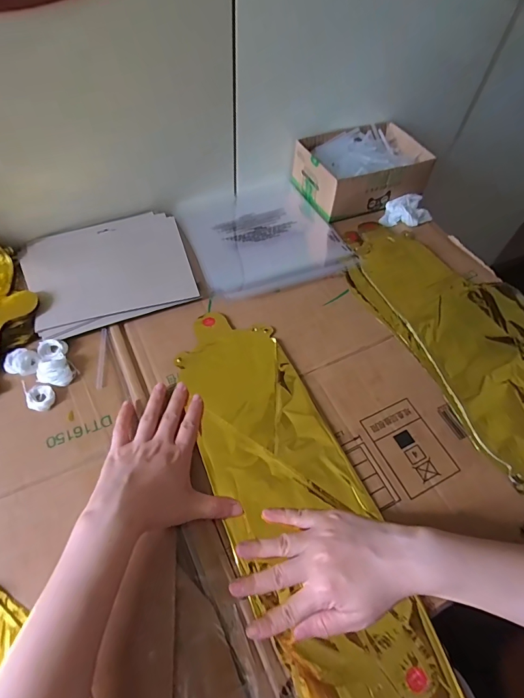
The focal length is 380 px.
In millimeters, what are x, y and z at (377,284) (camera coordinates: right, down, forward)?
(159, -89, 528)

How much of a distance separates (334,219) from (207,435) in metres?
0.389

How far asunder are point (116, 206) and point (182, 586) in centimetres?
61.2

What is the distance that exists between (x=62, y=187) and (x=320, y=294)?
489 mm

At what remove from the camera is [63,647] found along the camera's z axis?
23.9 centimetres

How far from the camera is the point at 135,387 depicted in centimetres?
42.7

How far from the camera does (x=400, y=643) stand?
0.316 m

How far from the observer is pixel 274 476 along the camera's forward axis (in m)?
0.381

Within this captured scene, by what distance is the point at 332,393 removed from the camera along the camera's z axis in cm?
43.4

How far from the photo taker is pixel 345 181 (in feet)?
1.817

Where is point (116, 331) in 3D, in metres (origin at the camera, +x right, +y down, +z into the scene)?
(-0.176, -0.022, 0.465)

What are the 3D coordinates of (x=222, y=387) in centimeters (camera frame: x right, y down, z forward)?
(-4.4, 4.3, 42.9)

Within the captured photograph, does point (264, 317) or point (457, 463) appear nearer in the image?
point (457, 463)

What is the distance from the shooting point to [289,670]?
303 millimetres

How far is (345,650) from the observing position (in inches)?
12.25

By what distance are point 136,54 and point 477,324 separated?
657 millimetres

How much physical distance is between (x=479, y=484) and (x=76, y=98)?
2.585 feet

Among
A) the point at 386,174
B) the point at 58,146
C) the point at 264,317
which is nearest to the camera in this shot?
the point at 264,317

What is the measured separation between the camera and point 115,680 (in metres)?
0.289

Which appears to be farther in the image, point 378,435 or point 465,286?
point 465,286

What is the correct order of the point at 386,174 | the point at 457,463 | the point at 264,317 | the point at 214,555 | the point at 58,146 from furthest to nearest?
the point at 58,146 → the point at 386,174 → the point at 264,317 → the point at 457,463 → the point at 214,555

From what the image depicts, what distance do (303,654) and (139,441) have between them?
227 millimetres

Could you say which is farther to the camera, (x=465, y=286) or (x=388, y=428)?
(x=465, y=286)
